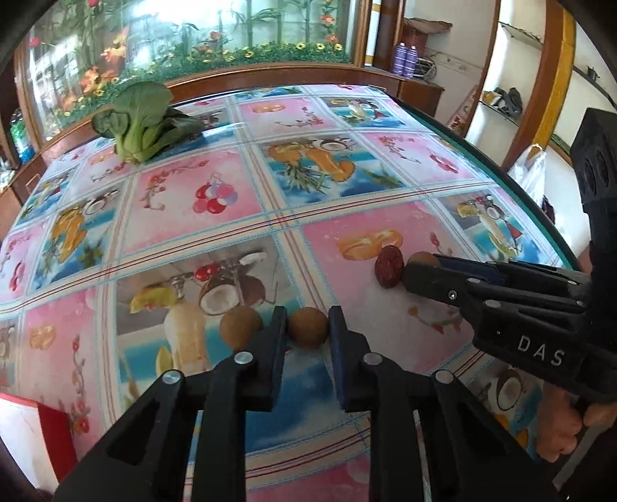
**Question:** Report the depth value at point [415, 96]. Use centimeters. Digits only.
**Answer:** 102.0

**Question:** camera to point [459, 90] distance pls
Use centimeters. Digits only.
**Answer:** 90.7

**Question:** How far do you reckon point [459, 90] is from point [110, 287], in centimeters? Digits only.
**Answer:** 162.0

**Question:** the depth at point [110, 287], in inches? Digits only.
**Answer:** 4.9

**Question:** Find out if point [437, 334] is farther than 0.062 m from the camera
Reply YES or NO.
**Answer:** YES

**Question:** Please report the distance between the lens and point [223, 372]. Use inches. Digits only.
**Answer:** 2.6

